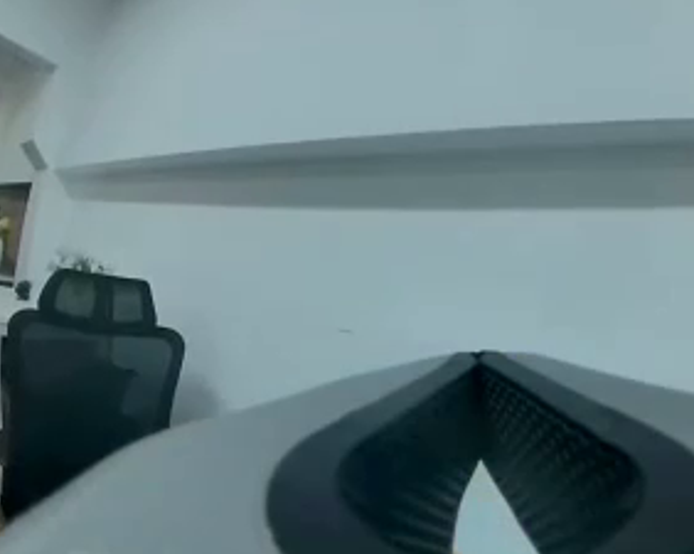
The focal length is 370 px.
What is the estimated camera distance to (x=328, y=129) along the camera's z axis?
0.947 m

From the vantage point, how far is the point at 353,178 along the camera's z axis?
1.086 meters

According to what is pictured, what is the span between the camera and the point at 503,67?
693 mm

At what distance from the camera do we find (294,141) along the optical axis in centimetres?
101.2

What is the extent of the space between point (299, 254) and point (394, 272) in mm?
331

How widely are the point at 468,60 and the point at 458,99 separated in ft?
0.361

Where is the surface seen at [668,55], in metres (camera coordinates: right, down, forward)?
(0.657, -0.444, 0.486)

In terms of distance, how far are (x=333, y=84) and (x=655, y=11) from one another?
861 millimetres

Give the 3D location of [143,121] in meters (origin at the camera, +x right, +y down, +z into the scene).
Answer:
(-0.905, -0.608, 1.507)

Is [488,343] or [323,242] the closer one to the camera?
[488,343]

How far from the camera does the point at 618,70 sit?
549 millimetres

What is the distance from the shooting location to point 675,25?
46.7 cm

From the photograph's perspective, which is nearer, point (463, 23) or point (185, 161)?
point (463, 23)

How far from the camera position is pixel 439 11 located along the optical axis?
0.789 metres

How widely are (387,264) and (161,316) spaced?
3.410ft

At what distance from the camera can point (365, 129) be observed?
0.884m

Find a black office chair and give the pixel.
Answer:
(77, 380)

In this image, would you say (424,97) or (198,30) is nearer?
(424,97)
